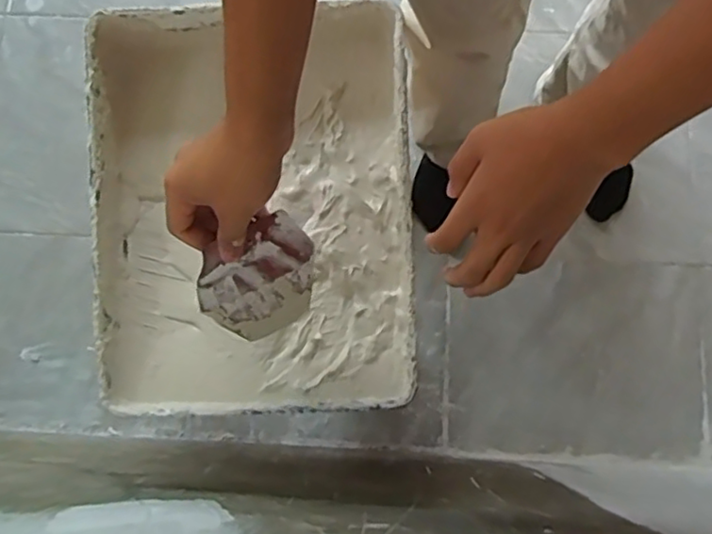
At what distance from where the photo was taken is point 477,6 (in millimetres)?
664

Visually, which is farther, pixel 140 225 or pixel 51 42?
pixel 51 42

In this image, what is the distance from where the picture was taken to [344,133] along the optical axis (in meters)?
0.578

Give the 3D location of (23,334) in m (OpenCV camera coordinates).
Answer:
(-0.524, 0.107, 1.003)

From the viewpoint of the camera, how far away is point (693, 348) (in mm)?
1010

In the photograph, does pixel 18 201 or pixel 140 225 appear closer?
pixel 140 225

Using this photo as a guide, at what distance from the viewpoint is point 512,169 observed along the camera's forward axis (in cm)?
40.7

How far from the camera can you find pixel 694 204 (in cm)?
104.2

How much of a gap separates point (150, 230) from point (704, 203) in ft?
2.891

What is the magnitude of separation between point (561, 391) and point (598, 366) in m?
0.069

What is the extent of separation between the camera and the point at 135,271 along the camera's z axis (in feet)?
1.926

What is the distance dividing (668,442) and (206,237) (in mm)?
818

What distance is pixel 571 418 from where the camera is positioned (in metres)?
0.988

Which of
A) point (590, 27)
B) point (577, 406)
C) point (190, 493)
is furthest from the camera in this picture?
point (577, 406)

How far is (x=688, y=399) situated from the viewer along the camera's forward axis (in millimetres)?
999

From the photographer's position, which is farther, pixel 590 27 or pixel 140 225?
pixel 590 27

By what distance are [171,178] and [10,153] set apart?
75.8 cm

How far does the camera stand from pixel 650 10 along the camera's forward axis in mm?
610

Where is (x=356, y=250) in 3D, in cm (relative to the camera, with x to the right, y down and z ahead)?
(0.0, -1.5, 57.3)

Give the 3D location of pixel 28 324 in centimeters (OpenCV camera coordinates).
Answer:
(-51.7, 9.0, 100.5)

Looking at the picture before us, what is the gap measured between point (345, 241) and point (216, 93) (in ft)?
0.652

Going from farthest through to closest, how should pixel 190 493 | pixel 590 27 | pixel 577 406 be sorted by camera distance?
pixel 577 406
pixel 590 27
pixel 190 493

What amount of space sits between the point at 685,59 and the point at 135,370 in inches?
18.98
